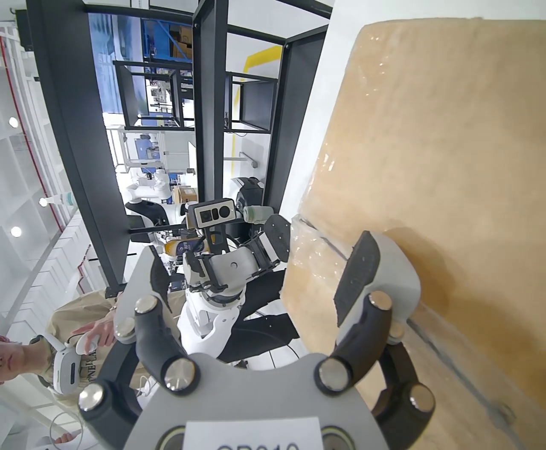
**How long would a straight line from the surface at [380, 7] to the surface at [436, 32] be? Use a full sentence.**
The surface at [380, 7] and the surface at [436, 32] sit about 27.7 cm from each other.

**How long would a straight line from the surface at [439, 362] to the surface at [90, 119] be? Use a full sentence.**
The surface at [439, 362] and the surface at [90, 119] sit about 76.2 cm from each other.

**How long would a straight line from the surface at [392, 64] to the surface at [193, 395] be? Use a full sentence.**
The surface at [392, 64] and the surface at [193, 395] sit about 15.1 cm from each other.

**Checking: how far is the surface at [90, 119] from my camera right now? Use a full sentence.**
The z-distance from the camera to the surface at [90, 119] is 51.1 cm.

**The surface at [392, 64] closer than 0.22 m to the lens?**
Yep

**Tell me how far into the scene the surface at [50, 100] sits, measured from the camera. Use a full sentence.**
The depth of the surface at [50, 100] is 35.1 cm.

